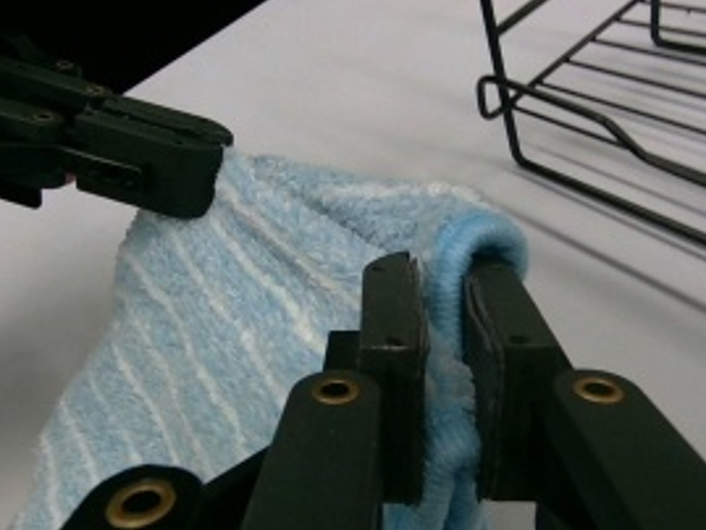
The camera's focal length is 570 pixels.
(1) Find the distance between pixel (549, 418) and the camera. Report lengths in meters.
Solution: ~0.069 meters
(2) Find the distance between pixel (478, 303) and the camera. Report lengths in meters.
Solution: ~0.089 meters
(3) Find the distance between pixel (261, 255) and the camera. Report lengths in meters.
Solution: ~0.161 meters
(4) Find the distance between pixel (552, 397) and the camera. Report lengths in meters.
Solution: ~0.068 meters
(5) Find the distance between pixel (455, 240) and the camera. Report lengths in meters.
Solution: ~0.098 meters
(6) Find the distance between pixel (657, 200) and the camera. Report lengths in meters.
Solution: ~0.218 meters
